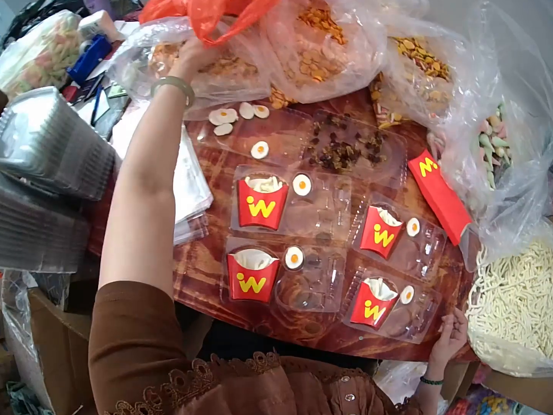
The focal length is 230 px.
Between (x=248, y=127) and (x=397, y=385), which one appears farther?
(x=397, y=385)

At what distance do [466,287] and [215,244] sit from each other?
555 millimetres

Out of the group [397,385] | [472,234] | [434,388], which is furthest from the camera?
[397,385]

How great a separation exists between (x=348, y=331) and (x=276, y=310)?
0.141 meters

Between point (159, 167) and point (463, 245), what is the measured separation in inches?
23.10

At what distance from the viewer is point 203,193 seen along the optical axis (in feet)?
1.291

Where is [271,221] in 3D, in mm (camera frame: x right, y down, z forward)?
(-8, 23, 381)

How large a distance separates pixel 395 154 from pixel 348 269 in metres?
0.248

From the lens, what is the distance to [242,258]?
370 millimetres

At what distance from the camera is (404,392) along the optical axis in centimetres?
55.0

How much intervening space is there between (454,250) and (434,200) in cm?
13.4

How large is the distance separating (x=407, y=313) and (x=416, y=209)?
208 millimetres

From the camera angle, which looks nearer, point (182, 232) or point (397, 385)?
point (182, 232)

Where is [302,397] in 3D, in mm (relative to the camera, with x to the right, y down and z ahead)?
(24, 191, 177)

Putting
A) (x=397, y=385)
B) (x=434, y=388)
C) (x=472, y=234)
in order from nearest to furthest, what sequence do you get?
(x=434, y=388), (x=472, y=234), (x=397, y=385)

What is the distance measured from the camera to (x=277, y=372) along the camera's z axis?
188 millimetres

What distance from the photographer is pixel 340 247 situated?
0.388 m

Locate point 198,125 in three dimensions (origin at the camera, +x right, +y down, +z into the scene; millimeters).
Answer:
(-151, -158, 418)

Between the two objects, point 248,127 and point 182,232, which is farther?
point 248,127

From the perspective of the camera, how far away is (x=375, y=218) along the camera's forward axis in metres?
0.370

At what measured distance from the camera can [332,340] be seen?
36.6cm

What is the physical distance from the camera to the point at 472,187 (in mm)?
349

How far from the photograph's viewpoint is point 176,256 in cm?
38.3
